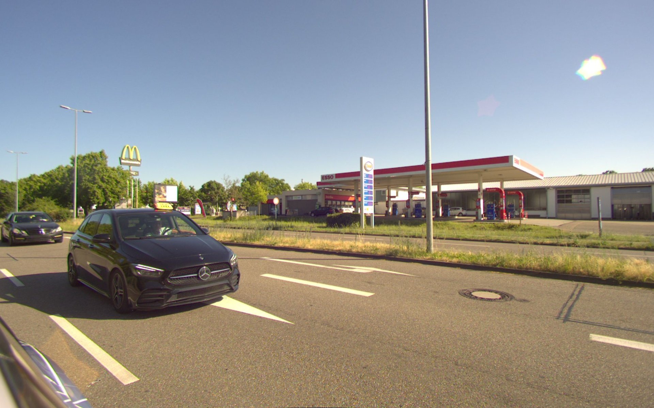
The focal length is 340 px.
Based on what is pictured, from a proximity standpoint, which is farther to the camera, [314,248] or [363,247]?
[314,248]

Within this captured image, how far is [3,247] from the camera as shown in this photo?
1474 centimetres

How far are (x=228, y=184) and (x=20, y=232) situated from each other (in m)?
31.4

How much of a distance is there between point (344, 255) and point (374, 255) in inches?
41.0

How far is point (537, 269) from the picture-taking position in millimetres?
7301

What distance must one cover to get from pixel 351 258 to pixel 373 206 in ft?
73.7

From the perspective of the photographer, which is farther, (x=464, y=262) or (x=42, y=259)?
(x=42, y=259)

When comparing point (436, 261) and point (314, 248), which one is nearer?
point (436, 261)

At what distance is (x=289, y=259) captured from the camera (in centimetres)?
998

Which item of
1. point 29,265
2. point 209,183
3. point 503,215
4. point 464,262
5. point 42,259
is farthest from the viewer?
point 209,183

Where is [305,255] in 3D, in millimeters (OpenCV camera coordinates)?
(-540, 1618, 10783)

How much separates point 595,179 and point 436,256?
54152 mm

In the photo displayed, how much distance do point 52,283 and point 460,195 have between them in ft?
187

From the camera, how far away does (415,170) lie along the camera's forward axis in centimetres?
3666

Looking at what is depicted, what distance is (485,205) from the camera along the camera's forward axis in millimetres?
35362

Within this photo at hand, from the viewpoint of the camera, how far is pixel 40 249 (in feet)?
45.9

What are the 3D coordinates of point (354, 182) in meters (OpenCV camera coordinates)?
(4.26, -2.64, 44.58)

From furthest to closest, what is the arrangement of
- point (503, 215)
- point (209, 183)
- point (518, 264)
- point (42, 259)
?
point (209, 183) → point (503, 215) → point (42, 259) → point (518, 264)

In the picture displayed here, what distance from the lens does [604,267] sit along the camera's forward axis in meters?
6.79

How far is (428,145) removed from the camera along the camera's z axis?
952 centimetres

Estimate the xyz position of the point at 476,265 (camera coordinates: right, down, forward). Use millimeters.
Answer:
(3657, 1450, 8071)

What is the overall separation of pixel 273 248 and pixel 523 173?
1349 inches

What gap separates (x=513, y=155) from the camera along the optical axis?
30.5 meters
